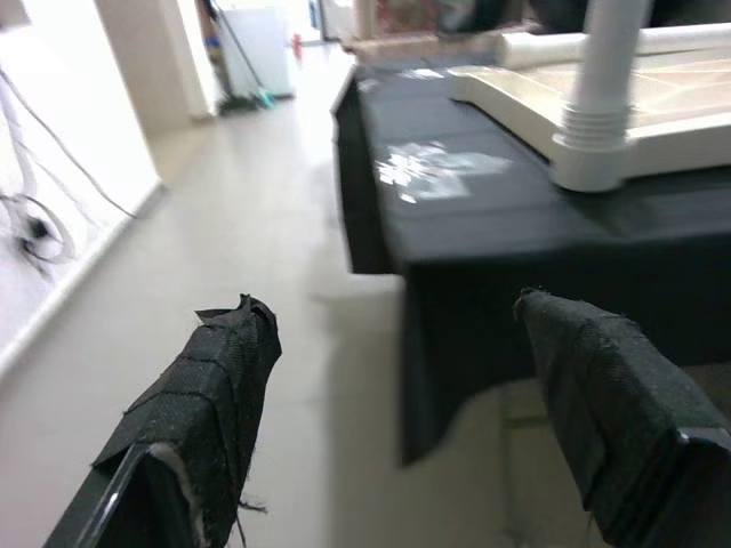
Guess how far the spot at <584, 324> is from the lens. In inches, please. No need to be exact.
Approximately 3 in.
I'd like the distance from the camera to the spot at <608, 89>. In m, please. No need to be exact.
The spot at <608, 89> sits about 0.33 m away.
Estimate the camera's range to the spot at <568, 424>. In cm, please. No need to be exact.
Looks like 8 cm.
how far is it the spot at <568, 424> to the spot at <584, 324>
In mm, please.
Looks like 19 mm.
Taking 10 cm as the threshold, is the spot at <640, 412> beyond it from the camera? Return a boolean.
False
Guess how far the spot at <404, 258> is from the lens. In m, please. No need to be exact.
The spot at <404, 258> sits about 0.30 m away.
